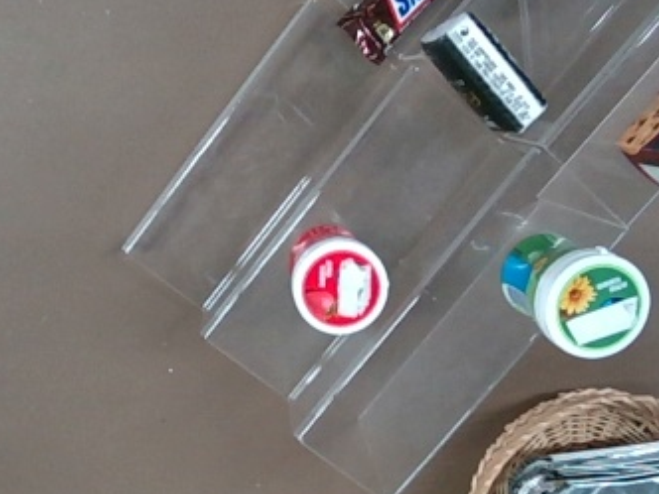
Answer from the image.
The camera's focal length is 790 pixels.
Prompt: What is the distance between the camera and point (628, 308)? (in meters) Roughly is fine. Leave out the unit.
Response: 0.38

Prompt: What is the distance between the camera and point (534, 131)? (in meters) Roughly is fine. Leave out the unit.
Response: 0.52

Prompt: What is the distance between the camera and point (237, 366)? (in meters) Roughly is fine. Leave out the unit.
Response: 0.62

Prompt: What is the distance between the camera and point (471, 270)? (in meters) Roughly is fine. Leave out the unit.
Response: 0.53

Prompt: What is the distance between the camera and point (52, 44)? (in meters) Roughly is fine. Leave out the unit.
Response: 0.56

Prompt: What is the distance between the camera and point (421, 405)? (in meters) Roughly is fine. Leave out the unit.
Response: 0.54

